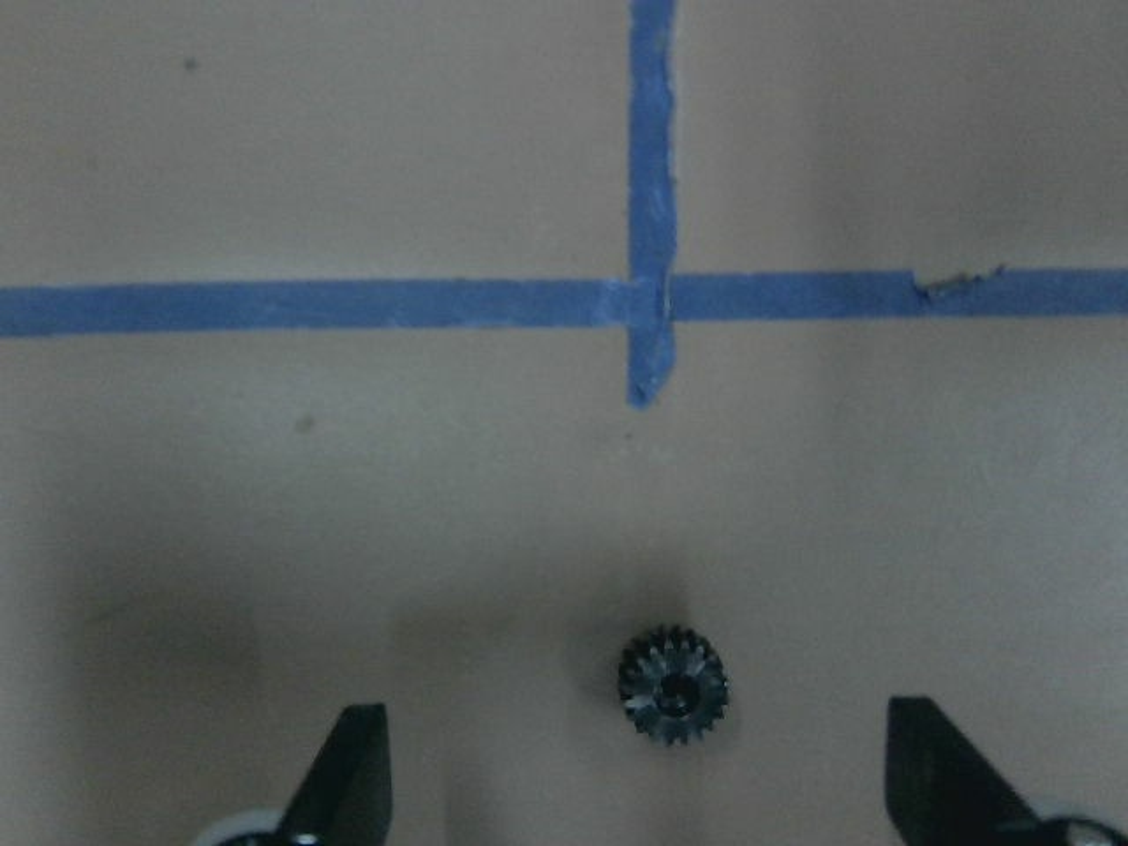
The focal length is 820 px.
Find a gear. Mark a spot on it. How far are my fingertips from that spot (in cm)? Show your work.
Where the fingertips would meet: pixel (632, 719), depth ≈ 16.0 cm
Gear: pixel (672, 674), depth ≈ 16.5 cm
Ahead = object depth - fingertip depth = 16.5 - 16.0 = 0.5 cm
Right of the fingertips ≈ 0.9 cm
Down from the fingertips ≈ -0.7 cm
Total distance = √(ahead² + right² + down²) = √(0.5² + 0.9² + (-0.7)²) = 1.2 cm
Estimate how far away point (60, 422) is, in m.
0.166
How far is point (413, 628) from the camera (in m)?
0.172
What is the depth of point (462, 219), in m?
0.166
